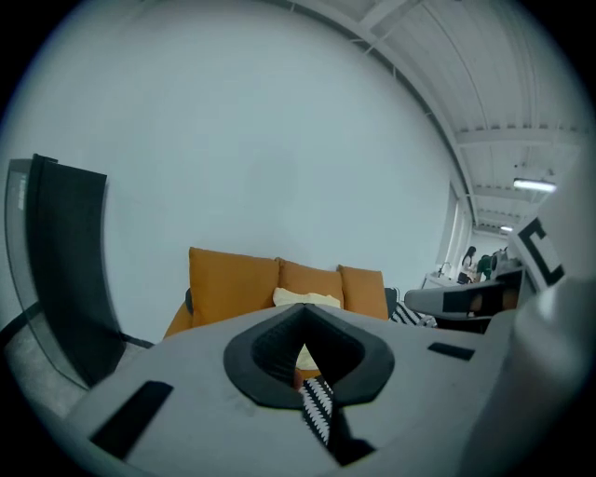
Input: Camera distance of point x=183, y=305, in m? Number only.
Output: 0.491
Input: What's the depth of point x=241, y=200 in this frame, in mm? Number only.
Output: 574
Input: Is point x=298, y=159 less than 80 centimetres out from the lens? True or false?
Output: true
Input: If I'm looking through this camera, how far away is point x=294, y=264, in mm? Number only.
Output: 656
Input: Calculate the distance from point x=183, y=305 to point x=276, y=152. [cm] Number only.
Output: 82.3
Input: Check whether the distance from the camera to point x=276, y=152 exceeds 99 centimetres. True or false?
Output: false
